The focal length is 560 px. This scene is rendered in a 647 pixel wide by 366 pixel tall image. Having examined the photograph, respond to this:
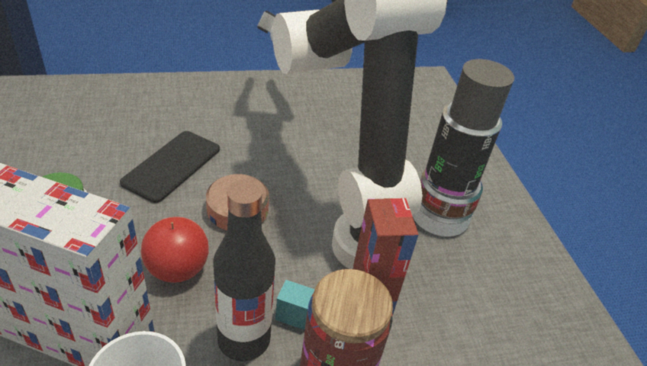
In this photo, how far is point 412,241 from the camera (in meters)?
0.53

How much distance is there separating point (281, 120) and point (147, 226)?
307 millimetres

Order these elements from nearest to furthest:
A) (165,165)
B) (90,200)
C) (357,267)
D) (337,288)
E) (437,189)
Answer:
(90,200)
(337,288)
(357,267)
(437,189)
(165,165)

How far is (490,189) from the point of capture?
0.86m

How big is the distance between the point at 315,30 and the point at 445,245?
0.34 meters

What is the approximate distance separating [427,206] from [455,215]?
0.04 m

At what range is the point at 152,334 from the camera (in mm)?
524

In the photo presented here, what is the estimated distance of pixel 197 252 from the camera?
2.125 ft

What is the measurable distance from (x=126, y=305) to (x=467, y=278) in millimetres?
427

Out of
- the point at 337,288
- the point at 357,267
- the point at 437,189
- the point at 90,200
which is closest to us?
the point at 90,200

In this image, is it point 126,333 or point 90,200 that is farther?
point 126,333

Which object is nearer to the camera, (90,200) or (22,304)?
(90,200)

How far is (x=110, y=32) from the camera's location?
259.5cm

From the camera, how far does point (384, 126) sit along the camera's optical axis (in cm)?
60.3

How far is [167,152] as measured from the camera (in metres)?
0.84

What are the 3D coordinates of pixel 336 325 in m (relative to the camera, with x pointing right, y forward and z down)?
(0.011, 0.494, 0.127)

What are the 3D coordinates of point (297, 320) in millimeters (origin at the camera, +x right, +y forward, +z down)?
(-29, 640, 159)

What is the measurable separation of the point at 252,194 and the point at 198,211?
31.6cm

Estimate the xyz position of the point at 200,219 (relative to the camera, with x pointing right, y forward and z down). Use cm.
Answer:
(-16.8, 75.8, 5.0)

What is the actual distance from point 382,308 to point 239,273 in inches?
5.37

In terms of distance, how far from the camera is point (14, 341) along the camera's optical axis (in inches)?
23.65

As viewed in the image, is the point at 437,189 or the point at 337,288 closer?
the point at 337,288

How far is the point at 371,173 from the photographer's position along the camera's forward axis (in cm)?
63.8
